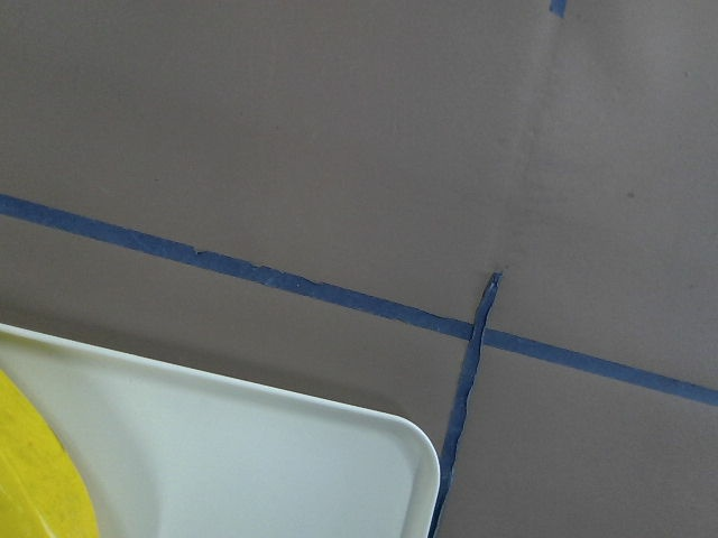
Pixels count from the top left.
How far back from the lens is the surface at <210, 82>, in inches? Close to 11.2 inches.
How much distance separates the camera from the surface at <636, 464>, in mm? Its depth is about 323 millimetres.
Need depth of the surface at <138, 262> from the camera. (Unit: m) 0.274 metres.
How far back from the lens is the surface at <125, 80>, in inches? Roughly 10.9 inches.
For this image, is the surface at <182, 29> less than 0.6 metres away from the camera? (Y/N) Y
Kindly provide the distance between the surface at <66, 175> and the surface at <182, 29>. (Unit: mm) About 100 millimetres.
